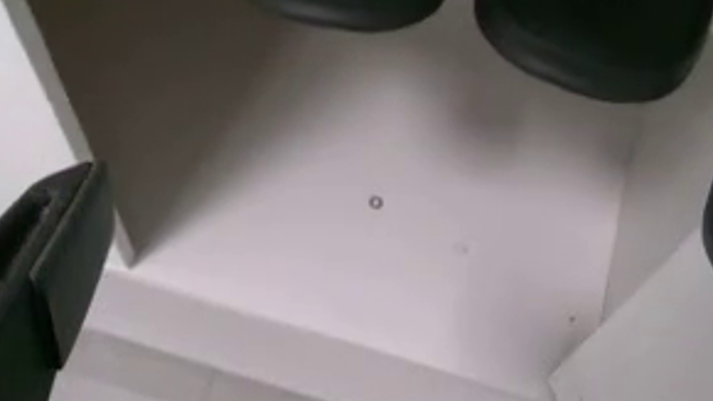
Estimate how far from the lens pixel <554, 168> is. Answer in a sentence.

Pixel <554, 168> lies at roughly 48.9 centimetres from the camera.

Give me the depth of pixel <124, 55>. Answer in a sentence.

Seen from the camera, pixel <124, 55> lies at a depth of 51.5 centimetres.

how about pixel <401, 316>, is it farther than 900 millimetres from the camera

nope

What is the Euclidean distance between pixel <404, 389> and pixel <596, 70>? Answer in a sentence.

The 3D distance between pixel <404, 389> and pixel <596, 70> comes to 37.4 centimetres.

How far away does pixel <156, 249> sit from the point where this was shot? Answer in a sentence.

Pixel <156, 249> has a depth from the camera of 46.2 centimetres.

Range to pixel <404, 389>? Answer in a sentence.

Measured from the camera, pixel <404, 389> is 57.3 centimetres away.

